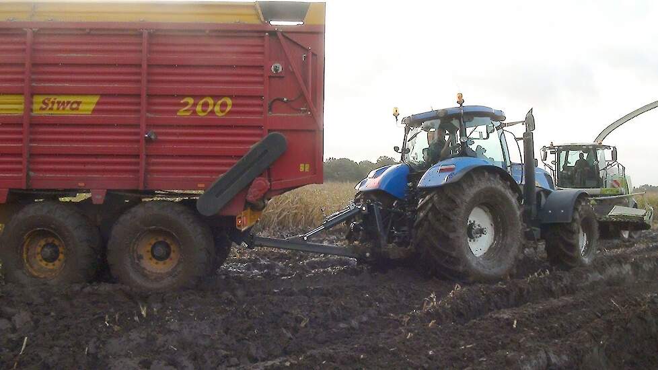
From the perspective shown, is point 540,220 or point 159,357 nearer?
point 159,357

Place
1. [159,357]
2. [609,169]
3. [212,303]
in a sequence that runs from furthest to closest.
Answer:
[609,169] → [212,303] → [159,357]

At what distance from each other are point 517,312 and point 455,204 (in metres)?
1.43

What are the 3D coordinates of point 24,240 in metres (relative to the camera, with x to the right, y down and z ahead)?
(-2.71, 0.49, 5.08)

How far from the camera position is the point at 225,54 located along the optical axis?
203 inches

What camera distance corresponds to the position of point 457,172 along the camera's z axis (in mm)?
5688

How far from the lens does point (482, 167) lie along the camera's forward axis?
237 inches

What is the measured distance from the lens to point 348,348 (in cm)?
357

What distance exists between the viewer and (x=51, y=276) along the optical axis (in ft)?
16.7

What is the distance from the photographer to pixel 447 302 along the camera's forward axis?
15.2ft

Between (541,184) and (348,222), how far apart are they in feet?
8.61

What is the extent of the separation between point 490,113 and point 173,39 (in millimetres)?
3678

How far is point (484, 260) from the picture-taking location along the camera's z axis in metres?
5.93

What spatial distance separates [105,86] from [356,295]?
290 centimetres

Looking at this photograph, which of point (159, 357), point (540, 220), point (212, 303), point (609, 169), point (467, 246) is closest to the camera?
point (159, 357)

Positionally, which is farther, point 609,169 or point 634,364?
point 609,169

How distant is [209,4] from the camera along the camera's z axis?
514 centimetres

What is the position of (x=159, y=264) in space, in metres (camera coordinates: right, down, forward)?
(-1.51, 0.71, 5.10)

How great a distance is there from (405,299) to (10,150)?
3749 mm

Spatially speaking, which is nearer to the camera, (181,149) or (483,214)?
(181,149)

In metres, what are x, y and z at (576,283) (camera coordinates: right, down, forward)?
(2.49, 0.99, 5.72)

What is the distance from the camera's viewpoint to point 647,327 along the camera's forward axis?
4195 mm

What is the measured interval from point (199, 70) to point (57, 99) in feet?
4.24
